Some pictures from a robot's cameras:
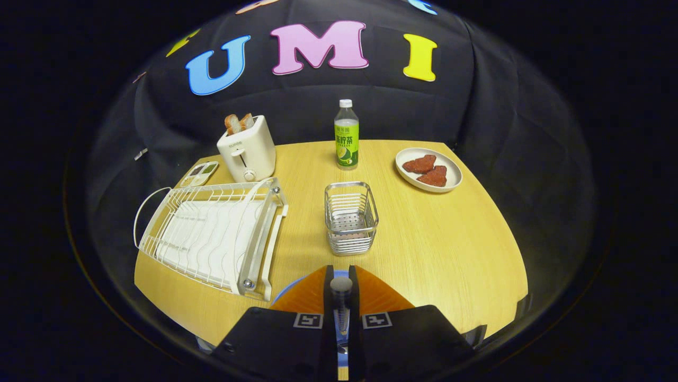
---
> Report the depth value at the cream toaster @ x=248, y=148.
about 35.5 cm
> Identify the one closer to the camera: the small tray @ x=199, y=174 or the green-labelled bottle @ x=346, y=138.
the green-labelled bottle
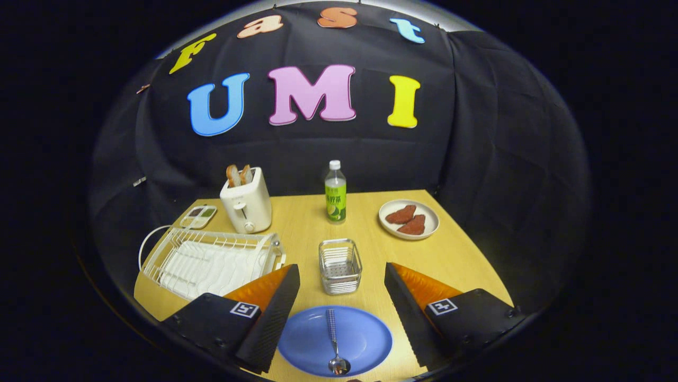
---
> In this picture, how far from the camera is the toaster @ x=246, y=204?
about 41.5 cm
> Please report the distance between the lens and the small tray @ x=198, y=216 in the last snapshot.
about 50.3 cm
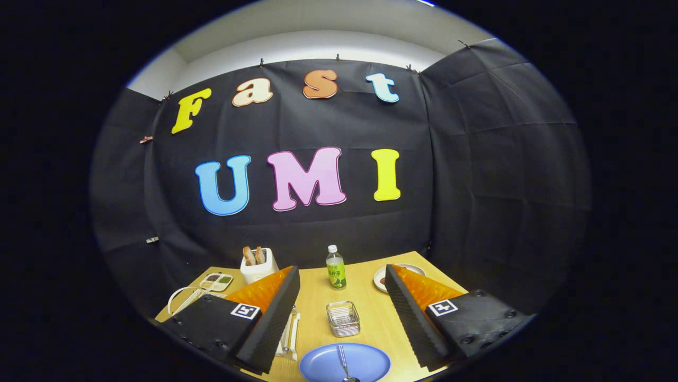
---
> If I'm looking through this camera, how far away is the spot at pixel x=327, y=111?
about 75.6 cm
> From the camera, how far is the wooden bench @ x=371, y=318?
about 38.8 cm
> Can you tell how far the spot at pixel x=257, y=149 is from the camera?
about 70.1 cm
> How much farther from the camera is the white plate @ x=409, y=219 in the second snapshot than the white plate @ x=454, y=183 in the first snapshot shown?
11.2 cm
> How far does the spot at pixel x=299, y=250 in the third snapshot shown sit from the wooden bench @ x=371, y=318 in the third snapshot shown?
about 51.0 cm
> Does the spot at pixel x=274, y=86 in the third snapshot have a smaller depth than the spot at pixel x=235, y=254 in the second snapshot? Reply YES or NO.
NO
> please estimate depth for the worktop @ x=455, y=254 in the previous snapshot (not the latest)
about 38.1 cm
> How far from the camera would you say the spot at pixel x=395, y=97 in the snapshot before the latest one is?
about 59.1 cm
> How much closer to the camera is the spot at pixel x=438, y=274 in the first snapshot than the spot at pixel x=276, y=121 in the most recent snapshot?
46.5 cm
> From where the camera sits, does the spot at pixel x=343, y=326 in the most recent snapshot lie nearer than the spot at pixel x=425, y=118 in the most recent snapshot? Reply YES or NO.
YES
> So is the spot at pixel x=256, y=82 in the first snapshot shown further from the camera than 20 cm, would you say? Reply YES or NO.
YES
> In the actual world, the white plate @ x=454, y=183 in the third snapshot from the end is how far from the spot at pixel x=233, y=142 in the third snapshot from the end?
about 57.4 cm
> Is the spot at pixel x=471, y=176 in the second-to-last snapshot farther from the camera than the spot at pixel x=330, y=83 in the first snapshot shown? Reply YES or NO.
YES
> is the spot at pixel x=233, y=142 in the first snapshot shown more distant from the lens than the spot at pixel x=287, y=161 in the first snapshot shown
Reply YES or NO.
NO
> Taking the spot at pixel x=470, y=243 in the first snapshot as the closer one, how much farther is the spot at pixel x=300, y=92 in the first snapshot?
about 22.0 cm
